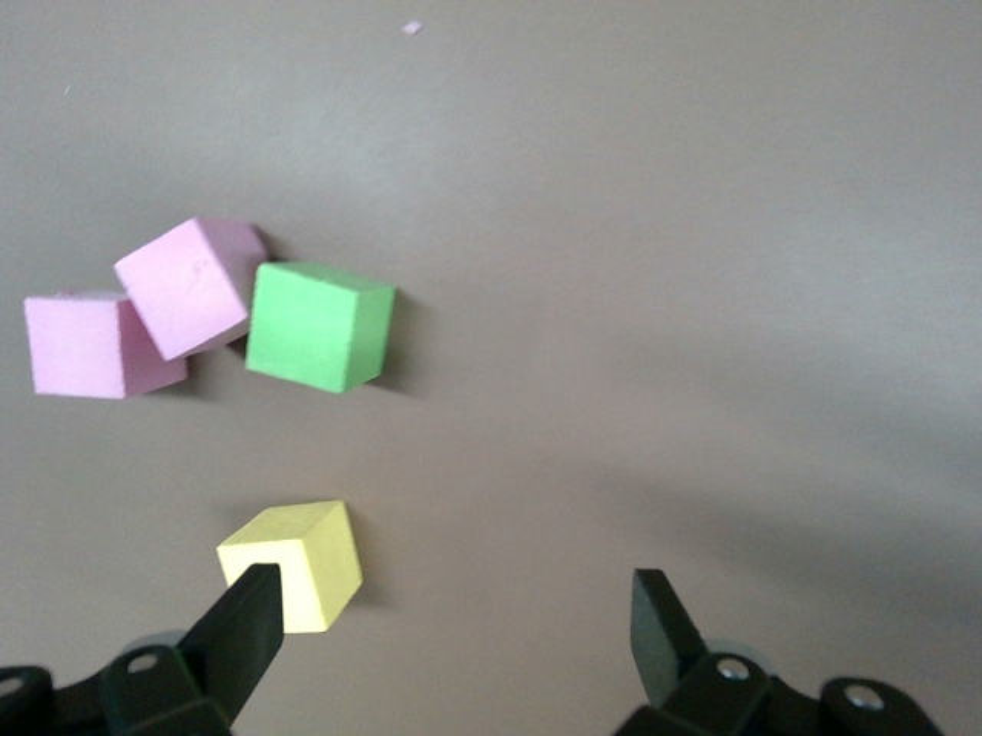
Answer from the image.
Moving straight along its axis, the tool tip reaches the level of the pink cube seen at column 94, row 348 after 194 millimeters.
The sideways correction needed to align the end effector with the pink cube seen at column 94, row 348 is 230 millimeters to the left.
To be aimed dead at the pink cube seen at column 94, row 348, I should move in my camera view up.
